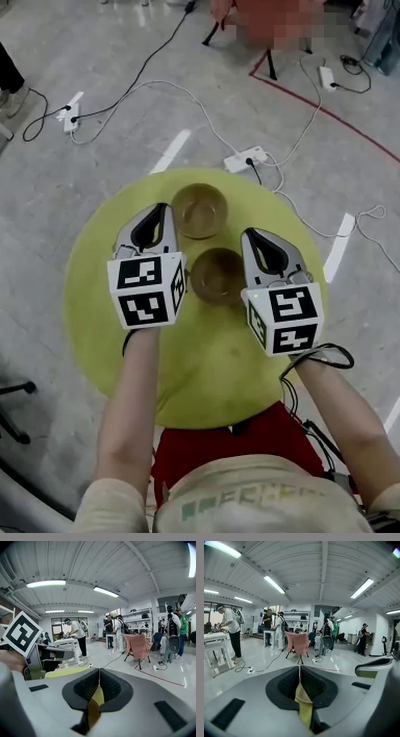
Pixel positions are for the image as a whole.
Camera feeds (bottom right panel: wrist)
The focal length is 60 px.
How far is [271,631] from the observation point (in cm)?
227.3

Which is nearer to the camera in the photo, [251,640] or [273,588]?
[273,588]

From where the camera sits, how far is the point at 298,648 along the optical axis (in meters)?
1.496

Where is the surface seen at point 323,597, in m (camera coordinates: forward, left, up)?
(2.914, -1.303, 2.425)

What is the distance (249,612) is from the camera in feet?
11.460

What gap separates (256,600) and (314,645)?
4.857 metres

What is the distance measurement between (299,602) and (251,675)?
13.770ft

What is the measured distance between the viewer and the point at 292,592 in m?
2.625

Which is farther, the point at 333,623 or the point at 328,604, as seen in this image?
the point at 328,604

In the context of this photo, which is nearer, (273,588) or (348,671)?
(348,671)

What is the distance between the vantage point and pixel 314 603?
3.299 meters

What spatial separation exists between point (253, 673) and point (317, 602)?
433.9 cm

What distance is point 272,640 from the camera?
93.67 inches

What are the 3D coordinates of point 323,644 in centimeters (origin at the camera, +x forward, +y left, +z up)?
(216.9, -81.5, -19.9)

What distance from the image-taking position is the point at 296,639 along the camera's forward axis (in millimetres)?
1390

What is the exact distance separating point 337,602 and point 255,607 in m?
6.357

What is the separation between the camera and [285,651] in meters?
2.267
